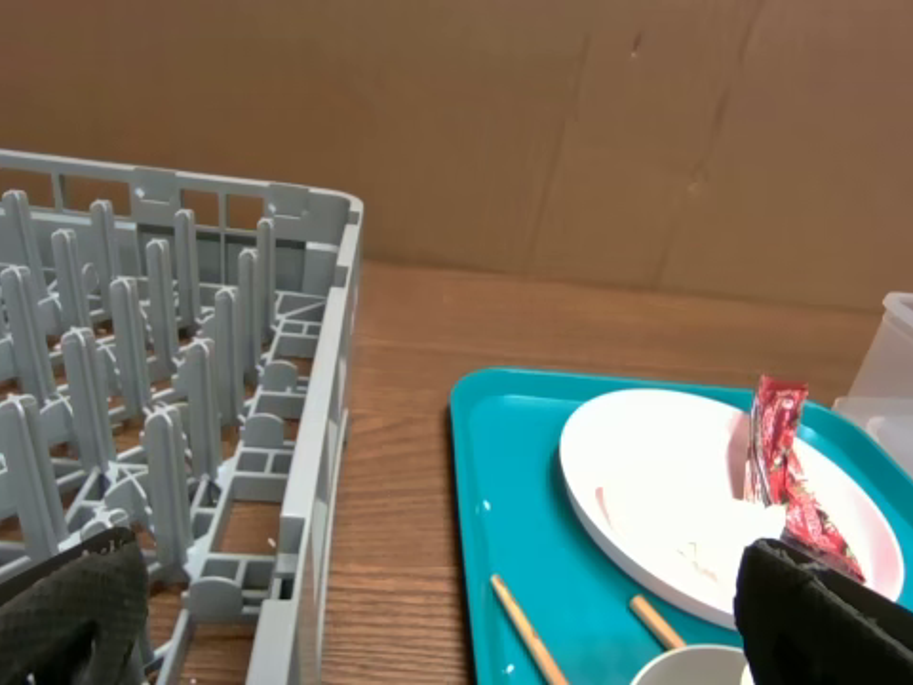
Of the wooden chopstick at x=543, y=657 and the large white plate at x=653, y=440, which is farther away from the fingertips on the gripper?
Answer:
the large white plate
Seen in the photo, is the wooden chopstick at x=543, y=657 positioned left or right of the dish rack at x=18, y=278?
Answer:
right
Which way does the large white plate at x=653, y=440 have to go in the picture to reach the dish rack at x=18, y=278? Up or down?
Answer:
up
